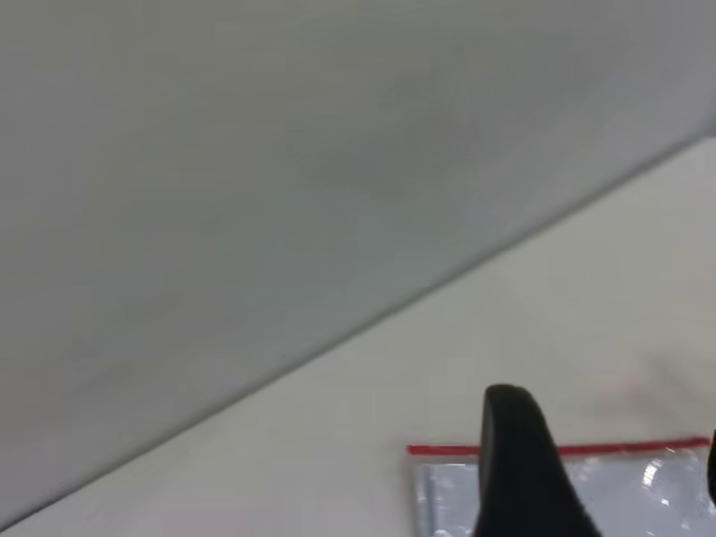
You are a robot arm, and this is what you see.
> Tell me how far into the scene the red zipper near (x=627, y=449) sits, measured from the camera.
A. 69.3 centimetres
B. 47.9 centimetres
A
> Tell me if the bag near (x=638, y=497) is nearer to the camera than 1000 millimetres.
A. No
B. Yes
B
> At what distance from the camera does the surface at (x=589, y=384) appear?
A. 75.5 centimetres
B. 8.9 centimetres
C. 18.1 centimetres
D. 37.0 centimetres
A
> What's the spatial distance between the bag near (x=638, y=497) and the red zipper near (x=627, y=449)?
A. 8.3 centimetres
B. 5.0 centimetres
B
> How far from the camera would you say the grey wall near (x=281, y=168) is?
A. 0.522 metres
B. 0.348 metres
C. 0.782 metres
A
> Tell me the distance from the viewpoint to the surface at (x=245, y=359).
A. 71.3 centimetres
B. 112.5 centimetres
A
